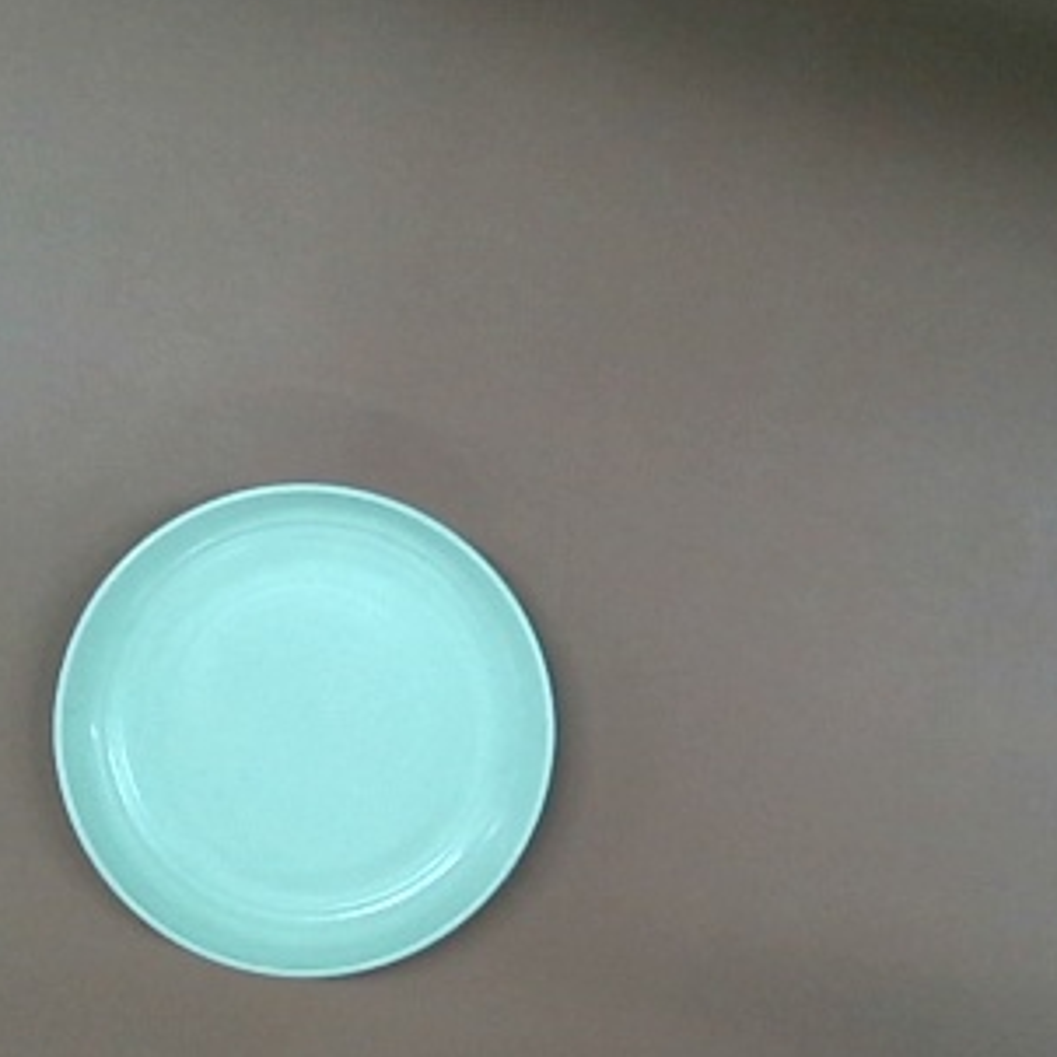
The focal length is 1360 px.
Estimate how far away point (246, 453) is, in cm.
55.9
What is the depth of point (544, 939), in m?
0.575
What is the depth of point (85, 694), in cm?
54.4
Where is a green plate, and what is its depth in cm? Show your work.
Location: (306, 729)
Edges: (54, 731), (554, 731)
Apparent size = 554 - 54 = 500 px
Actual size ~ 20.0 cm
Depth = focal length * actual size / apparent size = 1360 * 20.0 / 500 = 54.4 cm
